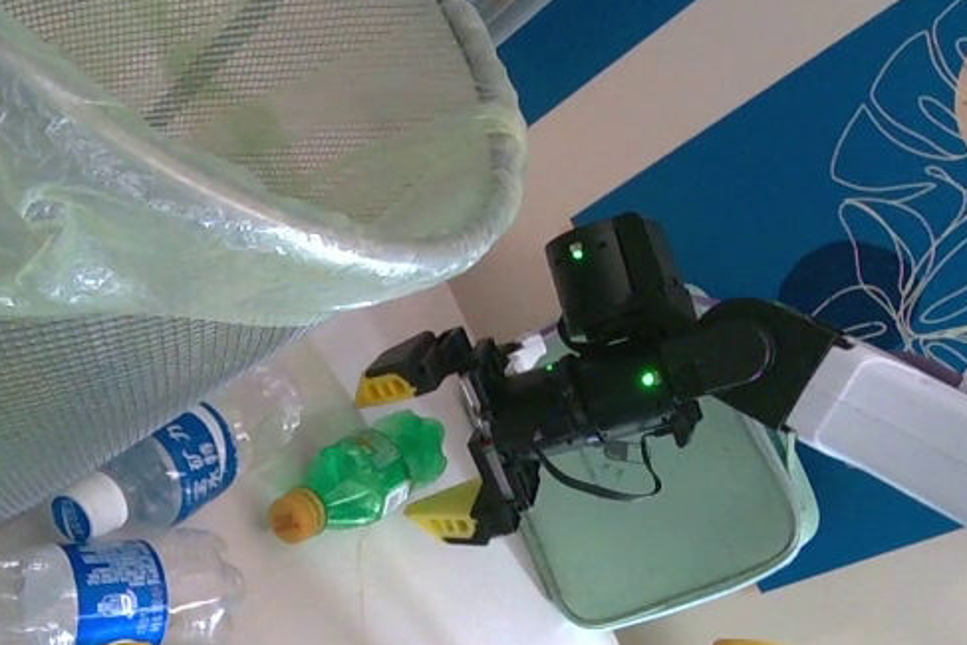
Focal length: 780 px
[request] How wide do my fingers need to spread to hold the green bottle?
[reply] Approximately 5.6 centimeters.
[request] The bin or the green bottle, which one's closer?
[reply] The bin.
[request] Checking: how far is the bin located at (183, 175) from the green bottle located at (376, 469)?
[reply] Approximately 37.6 centimeters.
